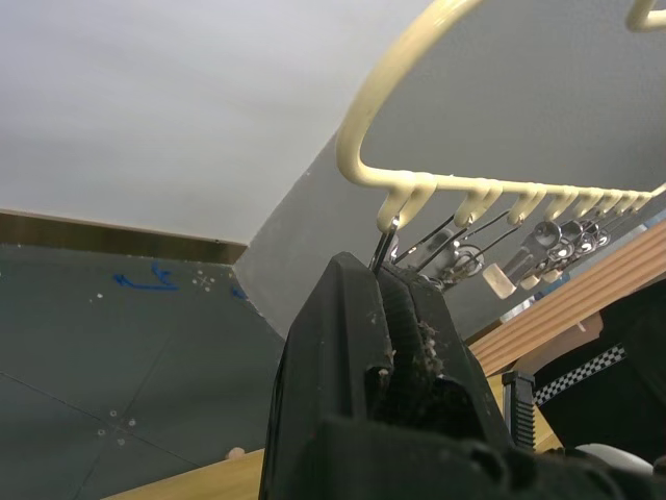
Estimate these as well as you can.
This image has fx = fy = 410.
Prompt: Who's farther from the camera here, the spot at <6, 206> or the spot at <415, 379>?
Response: The spot at <6, 206>

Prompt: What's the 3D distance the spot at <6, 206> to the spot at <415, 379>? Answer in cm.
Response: 93.7 centimeters

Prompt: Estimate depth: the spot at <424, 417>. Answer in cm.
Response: 6.4 centimeters

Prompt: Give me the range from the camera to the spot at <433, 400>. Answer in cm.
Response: 6.3 centimeters

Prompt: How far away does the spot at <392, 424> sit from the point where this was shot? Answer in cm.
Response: 6.5 centimeters

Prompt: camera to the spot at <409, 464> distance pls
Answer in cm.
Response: 4.5 centimeters

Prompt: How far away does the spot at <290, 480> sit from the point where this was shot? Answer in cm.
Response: 5.5 centimeters

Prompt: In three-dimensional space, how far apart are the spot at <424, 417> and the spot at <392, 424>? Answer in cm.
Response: 0.5 centimeters

